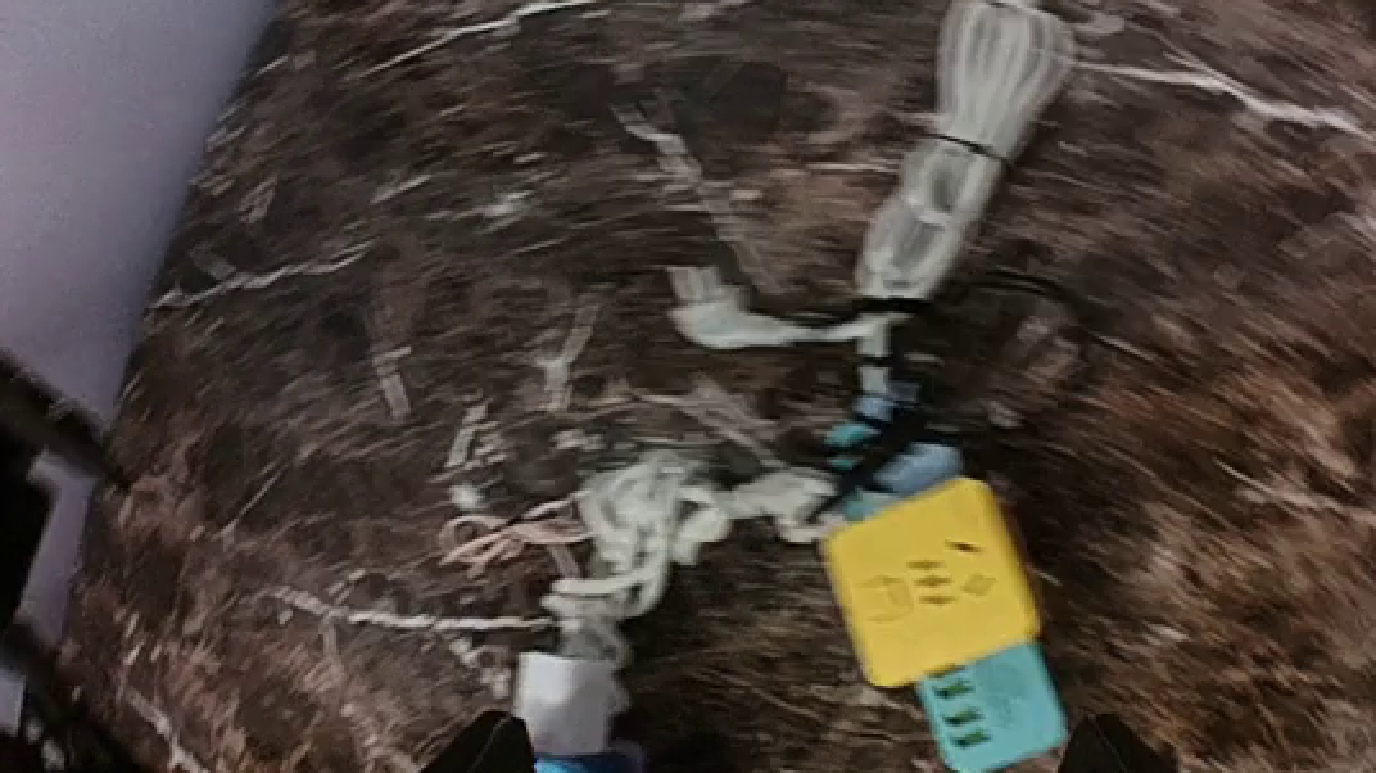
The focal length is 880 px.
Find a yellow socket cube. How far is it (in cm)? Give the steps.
Pixel: (933, 591)
Edge pixels: (845, 615), (1015, 550)
Span in pixels = sqrt((1015 - 845)^2 + (615 - 550)^2) = 182 px
Real span: about 6.3 cm
Depth = focal length * real span / span in pixels = 880 * 6.3 / 182 = 30.5 cm
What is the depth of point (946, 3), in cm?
47.4
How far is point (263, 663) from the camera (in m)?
0.466
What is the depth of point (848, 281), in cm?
43.4
